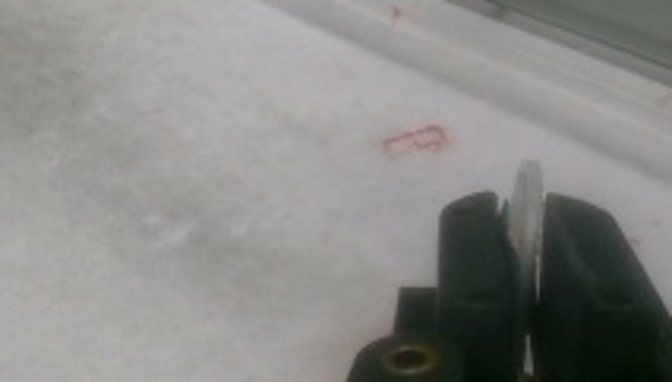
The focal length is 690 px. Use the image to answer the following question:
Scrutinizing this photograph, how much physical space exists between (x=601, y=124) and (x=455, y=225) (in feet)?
0.225

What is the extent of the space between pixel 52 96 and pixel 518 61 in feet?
0.387

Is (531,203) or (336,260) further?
(336,260)

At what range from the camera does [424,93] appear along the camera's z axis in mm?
164

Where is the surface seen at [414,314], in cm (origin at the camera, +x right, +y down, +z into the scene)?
(1.0, 1.5, 8.5)

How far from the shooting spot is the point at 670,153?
5.38 inches

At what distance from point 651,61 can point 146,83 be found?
0.125 metres

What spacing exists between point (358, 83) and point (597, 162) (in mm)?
62

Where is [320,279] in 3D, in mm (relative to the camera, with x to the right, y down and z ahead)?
(-3, 17, 137)

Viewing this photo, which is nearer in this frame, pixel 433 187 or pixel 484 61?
pixel 433 187

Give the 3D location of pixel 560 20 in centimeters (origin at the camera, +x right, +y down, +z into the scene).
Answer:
(5.6, -4.3, 16.7)

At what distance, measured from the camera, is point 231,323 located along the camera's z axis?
0.136 metres

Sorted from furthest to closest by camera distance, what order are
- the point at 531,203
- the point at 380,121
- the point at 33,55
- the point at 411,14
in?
1. the point at 33,55
2. the point at 411,14
3. the point at 380,121
4. the point at 531,203

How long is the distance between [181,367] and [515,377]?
0.074 meters

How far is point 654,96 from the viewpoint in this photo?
14.7cm

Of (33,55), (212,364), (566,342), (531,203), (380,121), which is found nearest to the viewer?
(566,342)

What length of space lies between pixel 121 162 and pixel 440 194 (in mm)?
75

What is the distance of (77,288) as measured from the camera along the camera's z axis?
0.491ft

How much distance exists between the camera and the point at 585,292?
7.4cm

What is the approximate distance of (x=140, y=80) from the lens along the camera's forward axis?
0.188 m

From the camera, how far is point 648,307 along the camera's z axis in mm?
70

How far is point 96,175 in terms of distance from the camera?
16.9 cm

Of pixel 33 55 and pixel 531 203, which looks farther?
pixel 33 55
